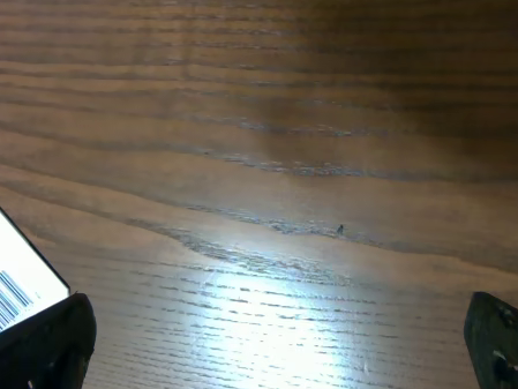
<question>From fingertips to the barcode, what's the distance?</question>
<answer>17.7 cm.</answer>
